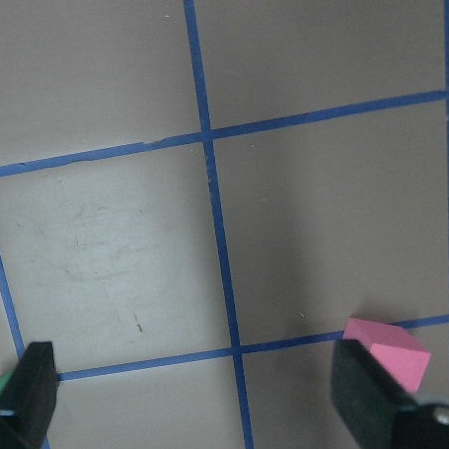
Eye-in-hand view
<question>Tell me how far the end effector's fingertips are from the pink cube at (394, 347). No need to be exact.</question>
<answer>About 0.36 metres.</answer>
